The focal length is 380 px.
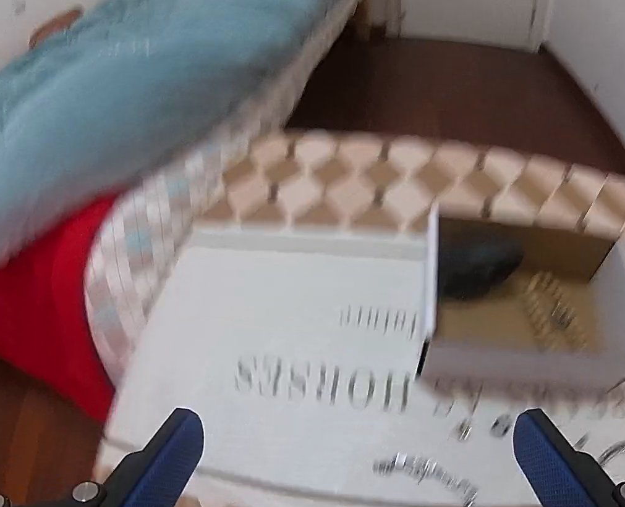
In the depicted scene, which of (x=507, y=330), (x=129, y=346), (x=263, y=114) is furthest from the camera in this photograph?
(x=263, y=114)

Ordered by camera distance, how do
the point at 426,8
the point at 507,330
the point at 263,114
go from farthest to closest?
the point at 426,8
the point at 263,114
the point at 507,330

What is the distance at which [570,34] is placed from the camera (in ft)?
4.494

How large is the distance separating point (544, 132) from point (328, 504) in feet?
4.891

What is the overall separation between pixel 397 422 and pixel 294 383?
0.086m

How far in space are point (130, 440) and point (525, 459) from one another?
306mm

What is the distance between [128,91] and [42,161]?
13.0 cm

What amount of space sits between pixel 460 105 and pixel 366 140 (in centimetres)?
112.8

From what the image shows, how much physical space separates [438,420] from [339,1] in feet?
4.034

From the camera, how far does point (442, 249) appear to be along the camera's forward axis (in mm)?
313

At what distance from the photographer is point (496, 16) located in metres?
1.702

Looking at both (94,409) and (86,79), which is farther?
(94,409)

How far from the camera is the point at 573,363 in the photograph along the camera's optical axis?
0.208 m

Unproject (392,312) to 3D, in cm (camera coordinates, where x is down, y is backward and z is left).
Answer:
(5.0, -31.8, -6.8)

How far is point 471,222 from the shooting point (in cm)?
29.0

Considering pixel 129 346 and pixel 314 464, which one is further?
pixel 129 346

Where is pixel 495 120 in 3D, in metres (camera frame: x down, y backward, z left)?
(-0.540, -1.287, -0.687)

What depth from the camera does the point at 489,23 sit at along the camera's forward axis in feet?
5.768

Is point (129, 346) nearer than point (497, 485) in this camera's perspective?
No

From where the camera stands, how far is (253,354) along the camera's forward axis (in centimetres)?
31.0

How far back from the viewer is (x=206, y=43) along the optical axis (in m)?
0.460

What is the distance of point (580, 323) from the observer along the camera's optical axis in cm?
27.6

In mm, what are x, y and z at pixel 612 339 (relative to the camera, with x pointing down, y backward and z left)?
(66, -242, -254)
